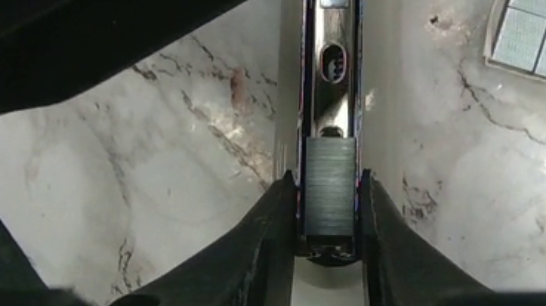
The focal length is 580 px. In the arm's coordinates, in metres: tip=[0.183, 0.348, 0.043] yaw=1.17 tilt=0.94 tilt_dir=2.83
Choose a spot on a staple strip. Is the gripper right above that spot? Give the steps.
Staple strip: at (330, 176)
Going straight down, the gripper lands at: (327, 196)
Error right in the image ≈ 0.002 m
Error up in the image ≈ 0.005 m
Image right, in the arm's axes = (cos(yaw), sin(yaw)) = (cos(1.17), sin(1.17)) = (0.390, 0.921)
Image up, in the arm's axes = (-sin(yaw), cos(yaw)) = (-0.921, 0.390)
Move = error right × image right + error up × image up = 0.002 × (0.390, 0.921) + 0.005 × (-0.921, 0.390) = (-0.004, 0.004) m
Goal = tip + move = (0.183, 0.348) + (-0.004, 0.004) = (0.179, 0.352) m
Length of the move = √((-0.004)² + 0.004²) = 0.006 m
Lined up (within 0.02 m)? 0.006 < 0.02, so yes
